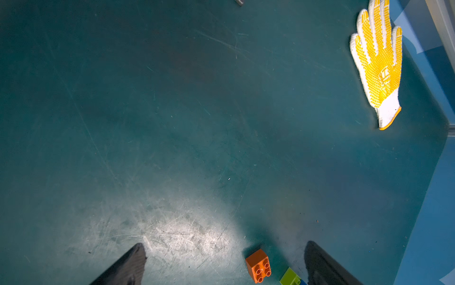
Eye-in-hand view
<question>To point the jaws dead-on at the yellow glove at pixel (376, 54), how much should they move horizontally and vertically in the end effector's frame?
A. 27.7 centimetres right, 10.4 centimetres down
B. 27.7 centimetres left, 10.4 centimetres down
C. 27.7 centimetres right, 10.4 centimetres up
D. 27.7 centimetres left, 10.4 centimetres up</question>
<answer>C. 27.7 centimetres right, 10.4 centimetres up</answer>
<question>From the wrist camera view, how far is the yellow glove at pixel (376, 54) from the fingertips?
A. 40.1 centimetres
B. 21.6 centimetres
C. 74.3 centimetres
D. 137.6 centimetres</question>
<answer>A. 40.1 centimetres</answer>
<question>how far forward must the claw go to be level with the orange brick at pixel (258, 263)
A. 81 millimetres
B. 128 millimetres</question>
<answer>A. 81 millimetres</answer>
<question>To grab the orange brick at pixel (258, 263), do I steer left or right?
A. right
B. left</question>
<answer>A. right</answer>
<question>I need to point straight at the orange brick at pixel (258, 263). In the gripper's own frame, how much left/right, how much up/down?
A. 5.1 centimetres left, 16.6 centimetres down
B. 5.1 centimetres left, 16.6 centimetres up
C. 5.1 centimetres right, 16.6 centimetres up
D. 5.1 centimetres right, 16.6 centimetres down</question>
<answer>D. 5.1 centimetres right, 16.6 centimetres down</answer>
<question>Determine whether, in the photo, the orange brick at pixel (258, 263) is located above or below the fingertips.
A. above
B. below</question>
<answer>B. below</answer>
